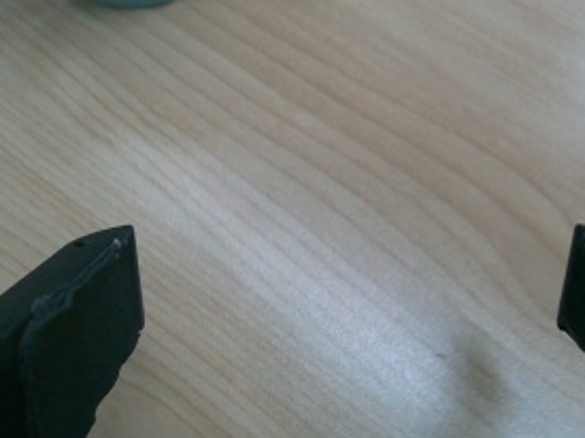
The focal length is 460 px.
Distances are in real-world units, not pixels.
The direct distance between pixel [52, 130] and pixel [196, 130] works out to 2 in.
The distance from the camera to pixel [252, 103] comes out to 6 in.
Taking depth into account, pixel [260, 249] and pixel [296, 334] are 1 in apart.
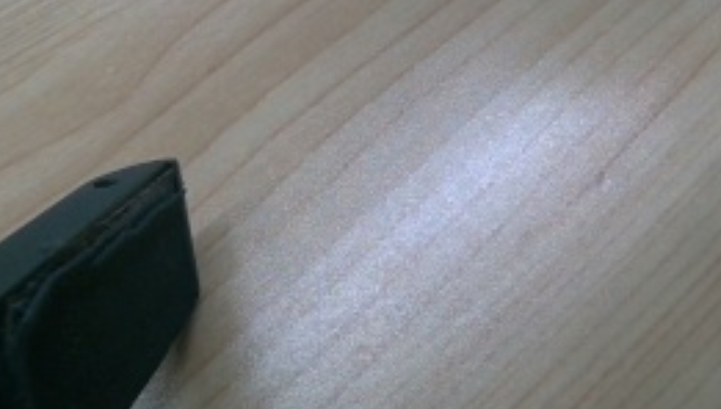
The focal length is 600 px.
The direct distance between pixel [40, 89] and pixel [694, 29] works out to 5 in.
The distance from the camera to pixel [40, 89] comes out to 5 in.
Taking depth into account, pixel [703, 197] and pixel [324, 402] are 3 in apart.
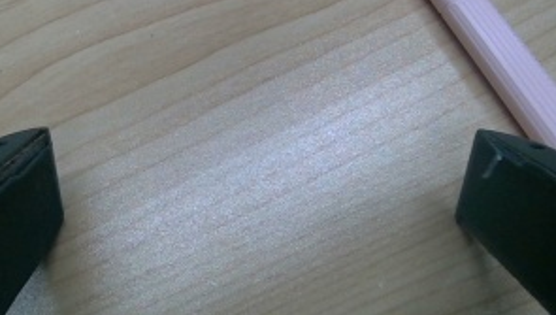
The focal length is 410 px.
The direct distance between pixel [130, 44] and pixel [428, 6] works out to 4 in.
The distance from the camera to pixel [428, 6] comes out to 5 in.
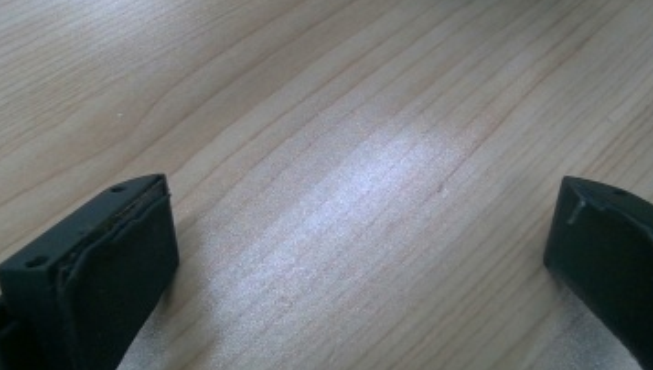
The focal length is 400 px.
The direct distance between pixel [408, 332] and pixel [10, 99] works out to 5 in.
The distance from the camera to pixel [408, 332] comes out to 4 in.
